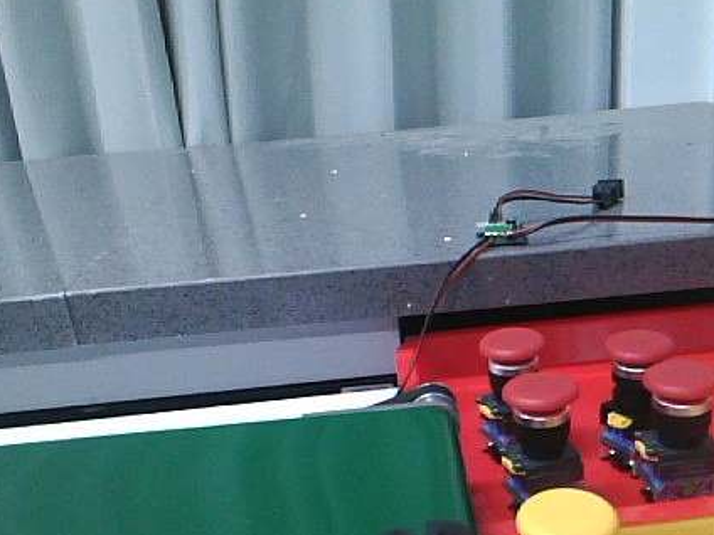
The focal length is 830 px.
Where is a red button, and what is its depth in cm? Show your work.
Pixel: (539, 392)
Edges: (504, 393), (578, 393)
Apparent size = 578 − 504 = 74 px
True size ≈ 3.6 cm
Distance from the camera = focal length × true size ÷ apparent size = 830 × 3.6 ÷ 74 = 40.4 cm
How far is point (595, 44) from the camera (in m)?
1.166
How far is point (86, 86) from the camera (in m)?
1.142
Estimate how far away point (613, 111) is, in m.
1.145
